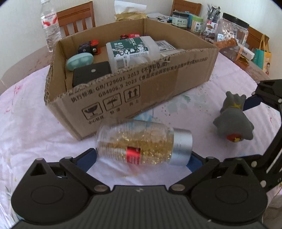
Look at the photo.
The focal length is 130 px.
1. Please determine whether the spot at x=107, y=38 is closer to the camera than the capsule jar @ x=142, y=144.
1. Yes
2. No
2
2. Please determine whether the black case @ x=91, y=74 is closer to the camera than the cardboard box @ x=141, y=91.
1. Yes
2. No
2
3. Please determine whether the white bottle @ x=131, y=50 is closer to the camera than the spot at x=95, y=9.
1. No
2. Yes
2
4. Please determine whether the spot at x=110, y=152 is closer to the camera than the spot at x=161, y=47.
1. No
2. Yes
2
